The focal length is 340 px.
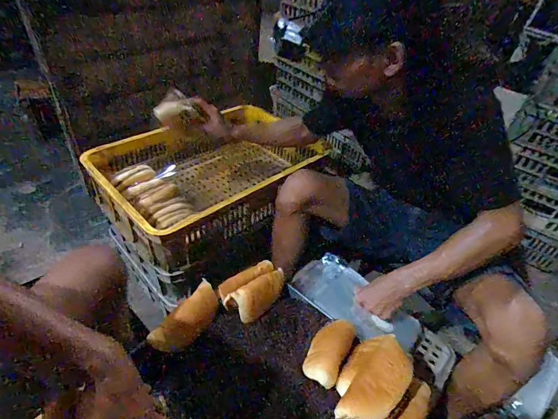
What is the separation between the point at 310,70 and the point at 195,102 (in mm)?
458

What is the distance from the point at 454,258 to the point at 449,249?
1.9 centimetres

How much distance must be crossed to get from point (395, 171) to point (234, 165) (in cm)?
54.7

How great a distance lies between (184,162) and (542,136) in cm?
120.2

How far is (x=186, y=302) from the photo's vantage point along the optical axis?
67.8 centimetres

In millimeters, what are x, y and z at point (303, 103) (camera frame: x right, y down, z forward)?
(90, -385, 1241)

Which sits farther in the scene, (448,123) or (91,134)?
(91,134)

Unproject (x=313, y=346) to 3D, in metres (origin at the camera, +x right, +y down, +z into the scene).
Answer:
(0.068, 0.266, 0.666)

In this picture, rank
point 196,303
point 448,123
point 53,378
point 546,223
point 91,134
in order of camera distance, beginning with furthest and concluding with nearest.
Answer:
point 546,223 → point 91,134 → point 448,123 → point 196,303 → point 53,378

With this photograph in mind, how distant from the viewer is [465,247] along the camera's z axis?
25.71 inches

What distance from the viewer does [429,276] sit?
0.686m

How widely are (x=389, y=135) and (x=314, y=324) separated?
0.514 meters

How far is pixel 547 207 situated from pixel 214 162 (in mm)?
1186

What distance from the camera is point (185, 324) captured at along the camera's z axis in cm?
67.4

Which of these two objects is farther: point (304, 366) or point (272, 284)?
point (272, 284)

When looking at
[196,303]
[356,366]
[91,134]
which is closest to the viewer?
[356,366]

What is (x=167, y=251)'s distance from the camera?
0.803 meters

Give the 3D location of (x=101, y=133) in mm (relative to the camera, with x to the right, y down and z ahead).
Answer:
(-541, -232, 1043)

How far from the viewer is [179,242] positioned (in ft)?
2.631

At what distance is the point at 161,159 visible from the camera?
3.580 ft

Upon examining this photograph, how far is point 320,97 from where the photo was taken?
1.208 meters

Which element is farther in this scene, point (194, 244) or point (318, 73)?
point (318, 73)

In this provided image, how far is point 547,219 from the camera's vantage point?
1.221 m
